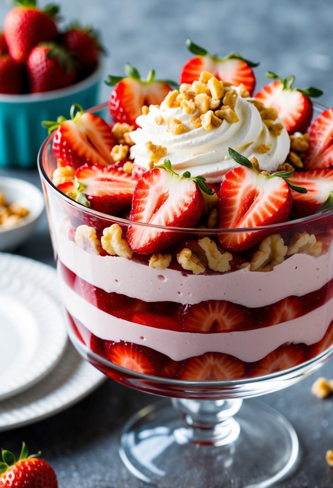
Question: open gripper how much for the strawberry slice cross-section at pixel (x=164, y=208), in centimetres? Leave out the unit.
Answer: 4.2

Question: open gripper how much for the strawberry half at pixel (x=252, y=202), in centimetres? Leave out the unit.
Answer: 3.8

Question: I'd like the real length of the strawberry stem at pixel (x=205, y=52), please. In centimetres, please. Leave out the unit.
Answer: 4.2

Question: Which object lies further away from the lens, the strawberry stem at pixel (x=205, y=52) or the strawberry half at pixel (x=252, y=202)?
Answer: strawberry stem

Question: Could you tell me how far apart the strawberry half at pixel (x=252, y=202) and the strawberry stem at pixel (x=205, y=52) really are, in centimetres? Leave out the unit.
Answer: 14.3

